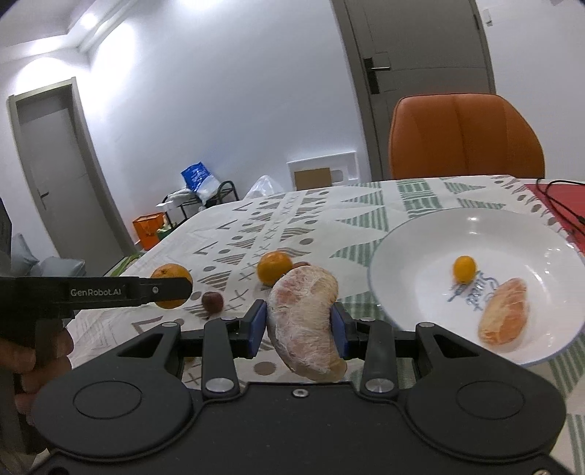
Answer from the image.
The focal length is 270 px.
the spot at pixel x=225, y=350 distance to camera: 0.072 m
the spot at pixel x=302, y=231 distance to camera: 0.387 m
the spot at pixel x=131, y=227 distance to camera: 2.528 m
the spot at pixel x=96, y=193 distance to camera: 2.180 m
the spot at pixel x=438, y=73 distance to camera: 1.242 m
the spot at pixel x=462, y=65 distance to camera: 1.160 m
